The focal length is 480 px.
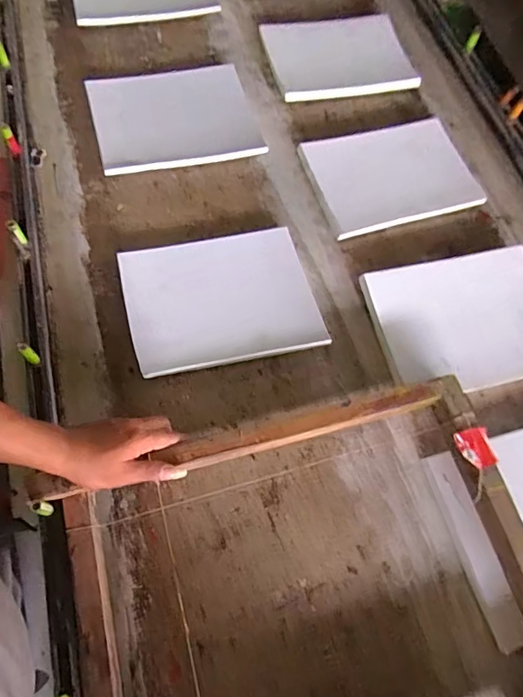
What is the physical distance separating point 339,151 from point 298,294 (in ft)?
0.95

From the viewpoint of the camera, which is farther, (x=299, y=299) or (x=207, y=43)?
(x=207, y=43)

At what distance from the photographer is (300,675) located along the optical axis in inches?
20.72

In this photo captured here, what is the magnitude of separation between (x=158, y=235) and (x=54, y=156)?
0.752ft

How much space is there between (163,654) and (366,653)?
0.742 feet

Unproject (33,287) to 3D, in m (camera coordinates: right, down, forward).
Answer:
(-0.317, -0.084, 0.669)

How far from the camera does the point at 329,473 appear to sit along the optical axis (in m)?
0.61

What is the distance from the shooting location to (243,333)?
672mm

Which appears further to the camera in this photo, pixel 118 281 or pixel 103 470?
pixel 118 281

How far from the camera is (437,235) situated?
778 millimetres

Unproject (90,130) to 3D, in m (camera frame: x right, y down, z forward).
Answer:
(-0.283, -0.359, 0.802)

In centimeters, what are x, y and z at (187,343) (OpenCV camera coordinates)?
(-10.2, -0.6, 66.4)

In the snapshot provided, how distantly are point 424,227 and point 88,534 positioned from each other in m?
0.65

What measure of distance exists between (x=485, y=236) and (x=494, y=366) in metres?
0.22

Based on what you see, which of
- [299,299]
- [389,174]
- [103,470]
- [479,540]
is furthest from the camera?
[389,174]

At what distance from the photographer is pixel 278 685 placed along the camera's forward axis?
522 mm

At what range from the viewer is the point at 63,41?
0.87 metres

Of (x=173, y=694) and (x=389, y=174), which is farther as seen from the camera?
(x=389, y=174)

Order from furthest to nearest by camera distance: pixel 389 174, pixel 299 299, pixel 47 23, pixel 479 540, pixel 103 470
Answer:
pixel 47 23
pixel 389 174
pixel 299 299
pixel 479 540
pixel 103 470

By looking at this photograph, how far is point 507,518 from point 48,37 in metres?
1.03

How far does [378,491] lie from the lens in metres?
0.61

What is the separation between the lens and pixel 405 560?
1.893 ft

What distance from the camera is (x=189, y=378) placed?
2.126ft
